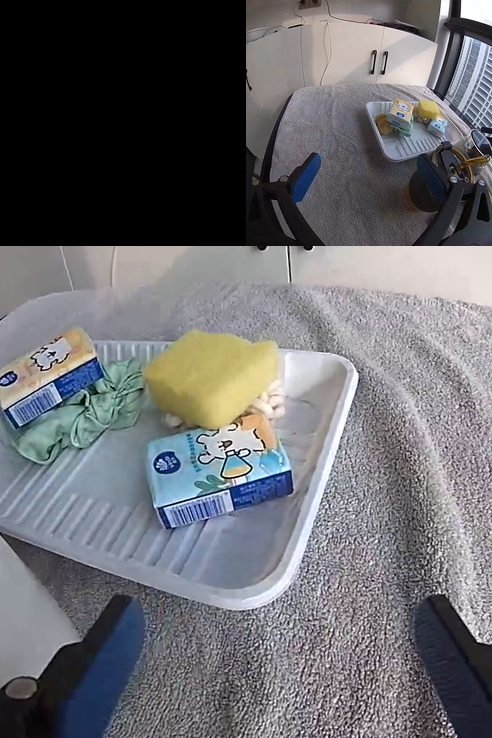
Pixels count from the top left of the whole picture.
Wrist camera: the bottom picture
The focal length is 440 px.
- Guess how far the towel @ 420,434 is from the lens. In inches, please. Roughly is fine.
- The depth is 10 inches.
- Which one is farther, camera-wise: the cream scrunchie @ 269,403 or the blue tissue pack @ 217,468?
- The more distant is the cream scrunchie.
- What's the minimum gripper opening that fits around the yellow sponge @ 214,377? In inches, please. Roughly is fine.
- 3 inches or so.
